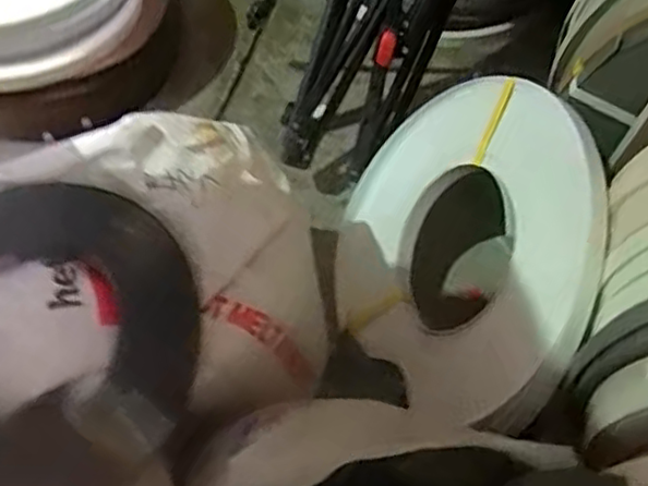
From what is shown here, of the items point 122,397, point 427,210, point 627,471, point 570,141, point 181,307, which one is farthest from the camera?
point 427,210

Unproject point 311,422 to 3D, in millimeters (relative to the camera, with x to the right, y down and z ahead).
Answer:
(-9, 134, 540)

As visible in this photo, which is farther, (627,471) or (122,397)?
(122,397)

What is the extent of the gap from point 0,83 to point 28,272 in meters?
0.43

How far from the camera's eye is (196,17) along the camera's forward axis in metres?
1.16

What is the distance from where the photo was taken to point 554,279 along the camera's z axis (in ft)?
2.57

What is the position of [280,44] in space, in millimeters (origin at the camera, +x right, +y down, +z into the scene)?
(-80, -365, 1341)

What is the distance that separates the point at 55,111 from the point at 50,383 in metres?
0.53

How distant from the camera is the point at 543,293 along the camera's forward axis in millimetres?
786

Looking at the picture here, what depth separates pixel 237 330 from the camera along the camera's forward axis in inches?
26.45

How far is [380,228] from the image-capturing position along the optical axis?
3.221 ft

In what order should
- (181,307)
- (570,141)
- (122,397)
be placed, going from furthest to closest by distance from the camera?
(570,141)
(181,307)
(122,397)

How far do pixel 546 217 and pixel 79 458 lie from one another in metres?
0.53

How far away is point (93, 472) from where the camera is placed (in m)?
0.57

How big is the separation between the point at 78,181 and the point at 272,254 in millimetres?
206

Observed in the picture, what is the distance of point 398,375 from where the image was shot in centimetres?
83.3

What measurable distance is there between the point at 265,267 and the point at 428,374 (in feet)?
0.82

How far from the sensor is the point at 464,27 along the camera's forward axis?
1.30 metres

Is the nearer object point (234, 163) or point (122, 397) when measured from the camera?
point (122, 397)

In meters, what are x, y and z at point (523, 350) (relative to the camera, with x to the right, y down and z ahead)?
(0.212, 0.115, 0.783)

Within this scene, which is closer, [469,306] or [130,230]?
[130,230]

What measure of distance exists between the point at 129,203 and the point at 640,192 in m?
0.48

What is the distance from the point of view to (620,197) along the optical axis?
70.3 cm
